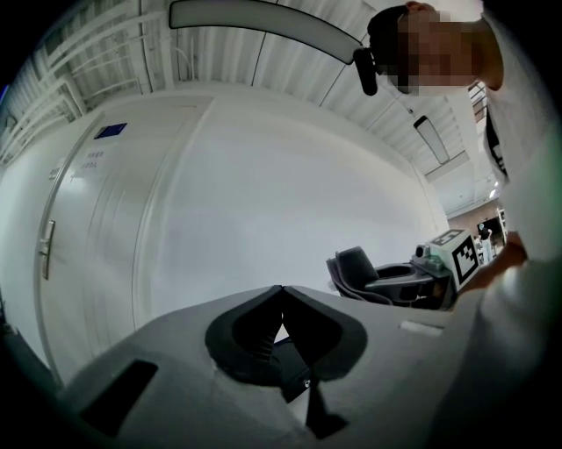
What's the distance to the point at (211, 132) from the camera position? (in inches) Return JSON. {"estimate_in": 23.0}
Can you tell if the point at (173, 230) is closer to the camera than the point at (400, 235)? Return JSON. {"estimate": true}
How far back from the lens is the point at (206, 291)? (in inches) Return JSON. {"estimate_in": 15.2}
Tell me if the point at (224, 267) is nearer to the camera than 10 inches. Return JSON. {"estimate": false}
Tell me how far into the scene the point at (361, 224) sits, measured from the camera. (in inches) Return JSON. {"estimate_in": 28.4}
